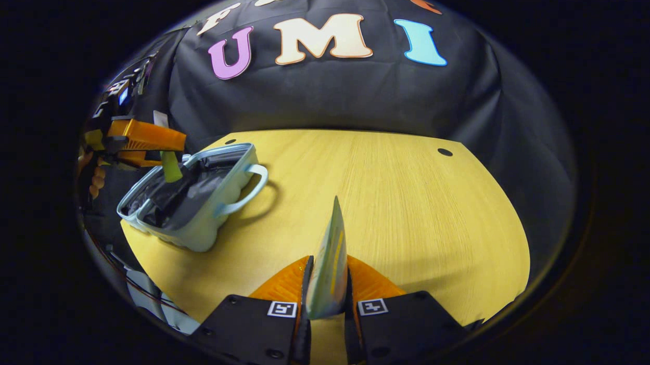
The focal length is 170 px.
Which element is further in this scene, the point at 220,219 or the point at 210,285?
the point at 220,219

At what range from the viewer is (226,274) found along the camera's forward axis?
0.595ft

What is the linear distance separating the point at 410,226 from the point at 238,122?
84.6cm

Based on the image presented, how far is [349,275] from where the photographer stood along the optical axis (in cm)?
9.7

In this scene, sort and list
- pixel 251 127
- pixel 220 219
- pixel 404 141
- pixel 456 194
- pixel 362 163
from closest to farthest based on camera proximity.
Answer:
pixel 220 219 → pixel 456 194 → pixel 362 163 → pixel 404 141 → pixel 251 127

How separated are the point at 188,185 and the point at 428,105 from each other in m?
0.880

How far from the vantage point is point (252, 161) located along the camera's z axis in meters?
0.384

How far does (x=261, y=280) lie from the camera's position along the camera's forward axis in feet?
0.587

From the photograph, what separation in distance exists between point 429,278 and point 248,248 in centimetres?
27.4

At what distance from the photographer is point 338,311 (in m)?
0.064

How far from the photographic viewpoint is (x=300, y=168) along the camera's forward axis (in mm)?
422

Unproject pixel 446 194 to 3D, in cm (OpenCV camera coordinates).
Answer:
(25.9, 2.7, 28.6)

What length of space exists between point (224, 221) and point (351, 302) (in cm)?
28.6

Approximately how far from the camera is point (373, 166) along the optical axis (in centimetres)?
39.9

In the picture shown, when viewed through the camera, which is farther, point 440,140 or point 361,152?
point 440,140

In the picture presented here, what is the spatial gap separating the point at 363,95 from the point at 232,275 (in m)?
0.694

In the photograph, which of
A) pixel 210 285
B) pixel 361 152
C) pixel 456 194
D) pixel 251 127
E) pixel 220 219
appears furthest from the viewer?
pixel 251 127

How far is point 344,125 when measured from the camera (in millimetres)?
637

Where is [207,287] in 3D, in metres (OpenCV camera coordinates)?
(-0.181, 0.181, 0.154)

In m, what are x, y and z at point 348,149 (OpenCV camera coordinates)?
(0.070, -0.113, 0.491)

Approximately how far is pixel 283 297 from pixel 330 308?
27 mm

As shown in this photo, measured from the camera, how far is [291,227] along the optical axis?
0.860 ft

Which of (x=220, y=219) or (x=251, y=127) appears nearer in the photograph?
(x=220, y=219)
